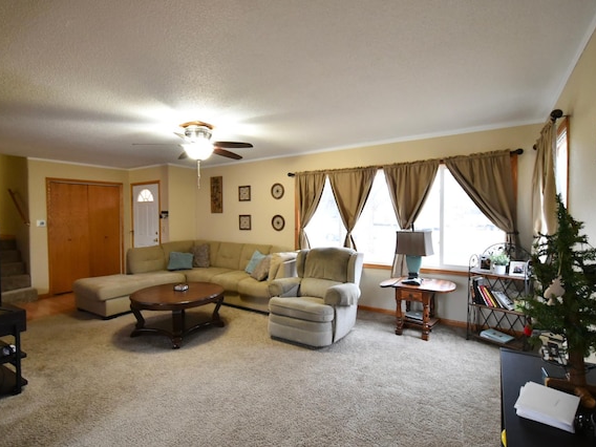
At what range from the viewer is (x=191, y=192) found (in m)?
6.64

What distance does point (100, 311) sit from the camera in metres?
4.29

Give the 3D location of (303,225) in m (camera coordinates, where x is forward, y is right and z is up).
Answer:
(5.21, 0.09, -0.03)

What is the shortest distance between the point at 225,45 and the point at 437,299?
12.6 ft

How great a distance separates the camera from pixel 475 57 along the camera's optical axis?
2.20 m

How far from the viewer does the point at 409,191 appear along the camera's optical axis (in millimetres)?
4305

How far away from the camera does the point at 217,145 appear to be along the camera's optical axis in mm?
3529

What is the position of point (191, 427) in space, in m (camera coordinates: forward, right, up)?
(2.13, -0.73, -1.39)

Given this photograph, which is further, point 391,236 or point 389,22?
point 391,236

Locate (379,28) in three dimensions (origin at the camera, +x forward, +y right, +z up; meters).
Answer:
(1.83, 0.47, 1.12)

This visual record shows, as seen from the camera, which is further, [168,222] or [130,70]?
[168,222]

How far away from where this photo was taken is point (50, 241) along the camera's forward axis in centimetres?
570

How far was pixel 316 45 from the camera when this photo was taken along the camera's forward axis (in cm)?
199

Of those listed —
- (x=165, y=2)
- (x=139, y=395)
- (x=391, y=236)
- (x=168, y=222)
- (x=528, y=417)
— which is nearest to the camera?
(x=528, y=417)

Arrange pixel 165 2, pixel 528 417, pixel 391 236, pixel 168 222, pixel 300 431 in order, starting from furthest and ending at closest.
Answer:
pixel 168 222
pixel 391 236
pixel 300 431
pixel 165 2
pixel 528 417

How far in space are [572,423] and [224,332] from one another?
3424 mm

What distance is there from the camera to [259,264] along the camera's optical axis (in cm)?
488

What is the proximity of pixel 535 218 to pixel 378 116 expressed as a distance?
1.93 meters

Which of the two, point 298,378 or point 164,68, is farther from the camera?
point 298,378

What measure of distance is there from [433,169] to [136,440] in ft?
13.5

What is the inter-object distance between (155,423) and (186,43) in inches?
99.6

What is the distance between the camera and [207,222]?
6598 millimetres

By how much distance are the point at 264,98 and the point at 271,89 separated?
20 cm
